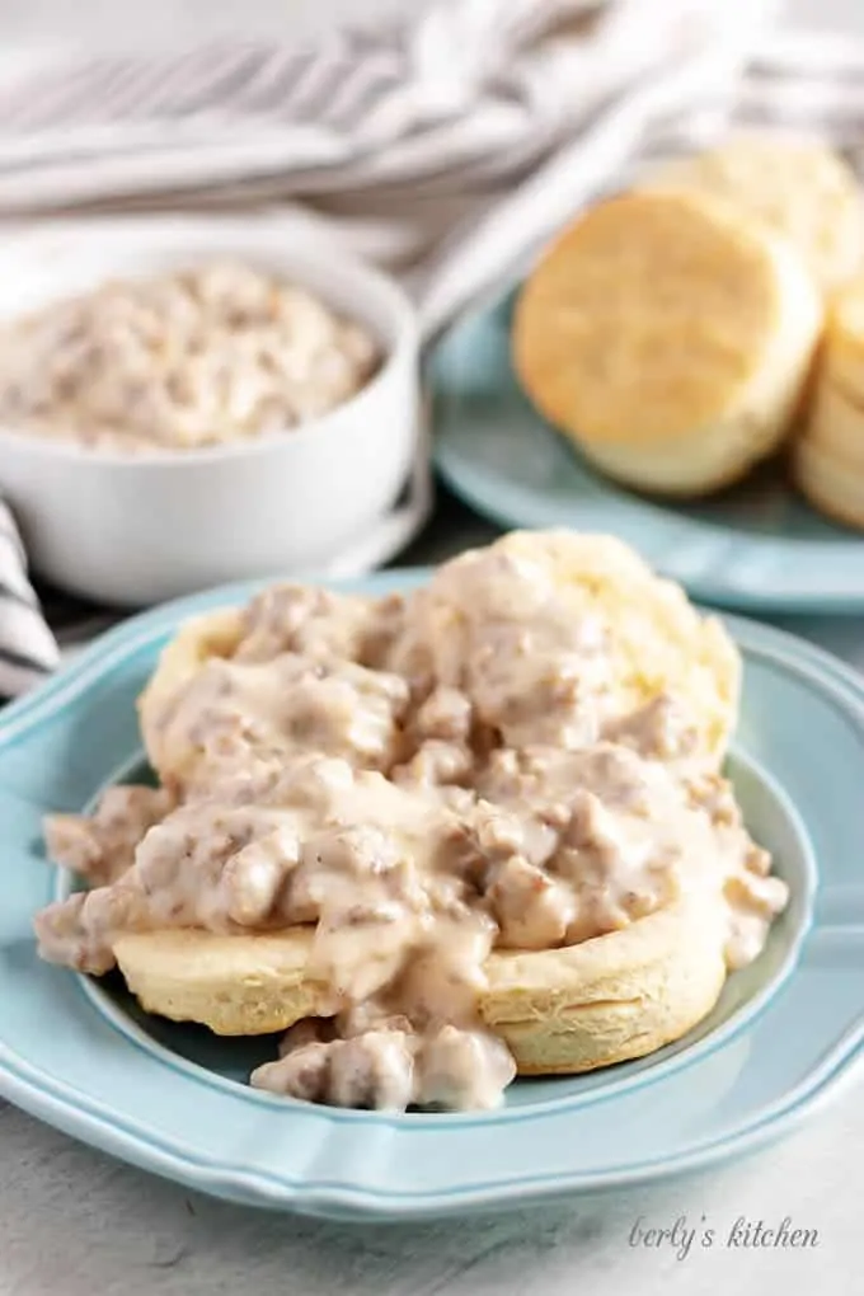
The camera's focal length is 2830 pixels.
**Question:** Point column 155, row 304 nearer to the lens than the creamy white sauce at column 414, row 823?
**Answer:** no

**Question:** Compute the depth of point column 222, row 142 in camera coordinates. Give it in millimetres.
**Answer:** 708 millimetres

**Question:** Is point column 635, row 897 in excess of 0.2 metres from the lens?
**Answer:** yes

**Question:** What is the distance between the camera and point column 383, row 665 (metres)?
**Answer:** 0.55 metres

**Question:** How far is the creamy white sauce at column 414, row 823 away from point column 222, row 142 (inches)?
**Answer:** 11 inches

